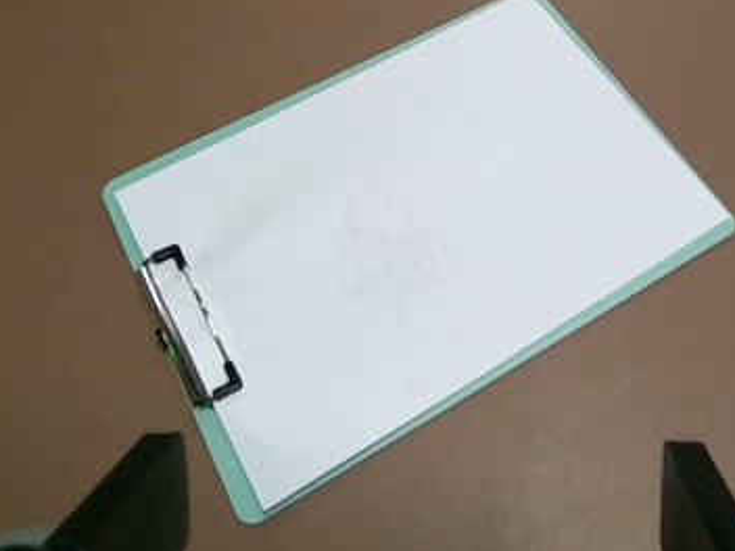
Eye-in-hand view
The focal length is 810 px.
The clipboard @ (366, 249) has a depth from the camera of 45.8 cm.
